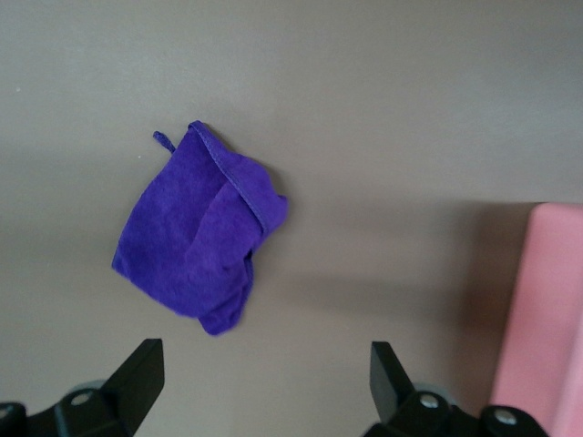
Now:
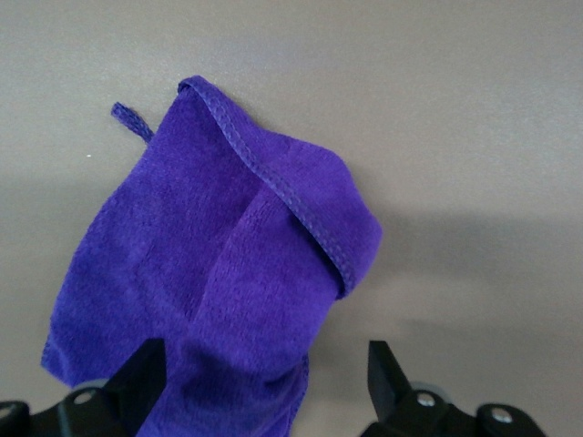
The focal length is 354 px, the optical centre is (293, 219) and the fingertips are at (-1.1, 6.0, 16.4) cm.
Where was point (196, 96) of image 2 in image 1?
[197, 133]
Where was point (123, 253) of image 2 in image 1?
[158, 209]
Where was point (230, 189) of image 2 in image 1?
[213, 180]
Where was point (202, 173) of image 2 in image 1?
[199, 171]
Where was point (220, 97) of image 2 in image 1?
[209, 135]
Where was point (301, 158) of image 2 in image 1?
[245, 168]
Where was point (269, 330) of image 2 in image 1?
[226, 245]
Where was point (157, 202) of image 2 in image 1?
[176, 184]
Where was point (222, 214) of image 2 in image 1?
[208, 192]
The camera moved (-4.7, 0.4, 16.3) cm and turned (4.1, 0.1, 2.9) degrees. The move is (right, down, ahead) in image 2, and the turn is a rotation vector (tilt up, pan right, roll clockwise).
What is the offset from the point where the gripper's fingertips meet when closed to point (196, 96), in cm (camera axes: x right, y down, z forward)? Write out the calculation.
In image 1: (197, 133)
Lens distortion: small
Corrected for the turn = (197, 133) rotated by (-4.1, -0.1, -2.9) degrees = (194, 164)
Parallax in y = 164 − 96 = 68 px
Pixels from centre = 164 − 219 = -55 px
Depth = (focal length × move down − pixels from centre × move ahead) / parallax = (354 × 0.4 − (-55) × 16.3) / 68 = (141.6 − (-896.5)) / 68 = 1038.1 / 68 = 15.3 cm
Right of the camera = (x − centre x) × depth / focal length = (196 − 293) × 15.3 / 354 = -4.2 cm
Down from the camera = (y − centre y) × depth / focal length = (96 − 219) × 15.3 / 354 = -5.3 cm
From the fingertips = (right, down, depth) − fingertips = (-4.2, -5.3, 15.3) − (-1.1, 6.0, 16.4) = (-3.1, -11.3, -1.1) cm
Would the fingertips close on that exact spot? no
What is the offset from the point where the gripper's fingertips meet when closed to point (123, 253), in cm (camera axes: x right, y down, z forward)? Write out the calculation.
In image 1: (158, 209)
Lens distortion: small
Corrected for the turn = (158, 209) rotated by (-4.1, -0.1, -2.9) degrees = (157, 241)
Parallax in x = 157 − 123 = 34 px
Pixels from centre = 157 − 293 = -136 px
Depth = (focal length × move right − pixels from centre × move ahead) / parallax = (354 × (-4.7) − (-136) × 16.3) / 34 = (-1663.8 − (-2216.8)) / 34 = 553 / 34 = 16.3 cm
Right of the camera = (x − centre x) × depth / focal length = (123 − 293) × 16.3 / 354 = -7.8 cm
Down from the camera = (y − centre y) × depth / focal length = (253 − 219) × 16.3 / 354 = 1.6 cm
From the fingertips = (right, down, depth) − fingertips = (-7.8, 1.6, 16.3) − (-1.1, 6.0, 16.4) = (-6.7, -4.4, -0.1) cm
Would the fingertips close on that exact spot? no
